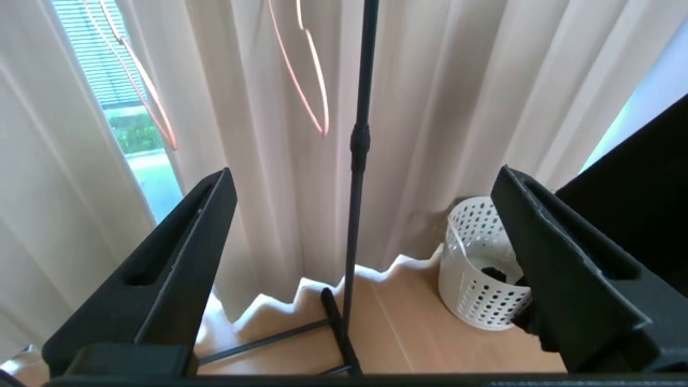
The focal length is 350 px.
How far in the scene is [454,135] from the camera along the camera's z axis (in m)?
0.987

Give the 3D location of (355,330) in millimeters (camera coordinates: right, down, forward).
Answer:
(47, 471, 1208)

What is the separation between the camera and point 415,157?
975mm

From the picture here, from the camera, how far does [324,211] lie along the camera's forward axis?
3.339ft

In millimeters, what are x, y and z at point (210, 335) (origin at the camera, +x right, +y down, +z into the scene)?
(-438, 477, 1172)

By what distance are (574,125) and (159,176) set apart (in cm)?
123.1

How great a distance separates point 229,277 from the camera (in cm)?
103.8

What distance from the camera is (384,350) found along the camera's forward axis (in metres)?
1.159

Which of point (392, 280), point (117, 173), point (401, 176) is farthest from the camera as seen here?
point (392, 280)

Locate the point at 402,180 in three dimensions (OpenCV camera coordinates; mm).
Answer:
(177, -38, 1025)

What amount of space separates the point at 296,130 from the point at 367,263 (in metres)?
0.679

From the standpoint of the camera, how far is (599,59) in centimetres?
96.5

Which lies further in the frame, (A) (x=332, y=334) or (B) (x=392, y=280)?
(B) (x=392, y=280)

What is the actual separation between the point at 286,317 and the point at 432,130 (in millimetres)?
796

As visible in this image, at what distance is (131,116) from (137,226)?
0.276 metres

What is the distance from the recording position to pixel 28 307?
89.4 cm

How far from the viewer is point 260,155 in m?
0.775

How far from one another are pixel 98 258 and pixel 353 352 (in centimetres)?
77.1

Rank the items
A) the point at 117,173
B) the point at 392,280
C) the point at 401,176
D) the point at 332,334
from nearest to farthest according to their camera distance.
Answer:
the point at 117,173 → the point at 401,176 → the point at 332,334 → the point at 392,280

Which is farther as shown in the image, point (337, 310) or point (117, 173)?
point (337, 310)

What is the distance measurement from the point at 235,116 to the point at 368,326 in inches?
33.46

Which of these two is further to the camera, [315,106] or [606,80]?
[606,80]

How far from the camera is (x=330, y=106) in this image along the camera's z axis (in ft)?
2.568
